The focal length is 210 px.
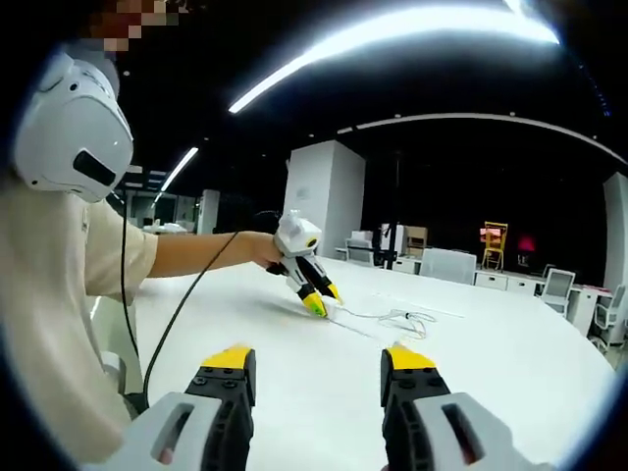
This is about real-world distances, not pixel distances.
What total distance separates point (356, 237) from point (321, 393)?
2.84 meters

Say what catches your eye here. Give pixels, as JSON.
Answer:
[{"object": "cable", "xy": [400, 319]}, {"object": "person", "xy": [59, 294]}, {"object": "dark wire", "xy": [171, 324]}]

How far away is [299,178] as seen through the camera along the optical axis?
3421 mm

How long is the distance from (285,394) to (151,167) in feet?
20.38

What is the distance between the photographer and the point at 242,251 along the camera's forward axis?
1.322 ft

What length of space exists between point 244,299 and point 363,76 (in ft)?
8.36

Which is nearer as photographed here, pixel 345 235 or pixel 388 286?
pixel 388 286

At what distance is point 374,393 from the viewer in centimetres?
17.5

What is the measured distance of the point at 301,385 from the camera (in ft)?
0.61

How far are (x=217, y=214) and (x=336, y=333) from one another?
545.8 cm

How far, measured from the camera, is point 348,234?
3.61 metres

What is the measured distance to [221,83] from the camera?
1.85 metres

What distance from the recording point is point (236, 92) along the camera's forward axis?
81.50 inches

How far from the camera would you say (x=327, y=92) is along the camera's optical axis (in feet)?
6.87

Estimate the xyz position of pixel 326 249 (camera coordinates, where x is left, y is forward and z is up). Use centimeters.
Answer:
(-13.9, 323.2, -0.7)

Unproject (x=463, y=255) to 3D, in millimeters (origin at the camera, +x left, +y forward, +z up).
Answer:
(-1123, 1309, -48)

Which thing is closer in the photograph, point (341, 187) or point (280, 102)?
point (280, 102)

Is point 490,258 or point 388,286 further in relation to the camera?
point 490,258
